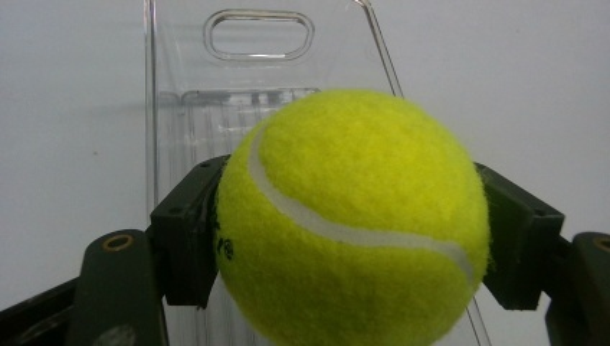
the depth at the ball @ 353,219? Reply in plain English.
Depth: 0.057 meters.

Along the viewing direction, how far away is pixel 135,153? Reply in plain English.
0.178 meters, roughly.

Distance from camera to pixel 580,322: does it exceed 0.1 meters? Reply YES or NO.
NO

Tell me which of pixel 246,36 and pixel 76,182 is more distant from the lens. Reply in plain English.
My answer is pixel 246,36.

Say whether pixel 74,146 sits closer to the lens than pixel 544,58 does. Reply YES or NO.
YES

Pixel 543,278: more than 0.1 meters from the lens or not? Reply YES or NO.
NO

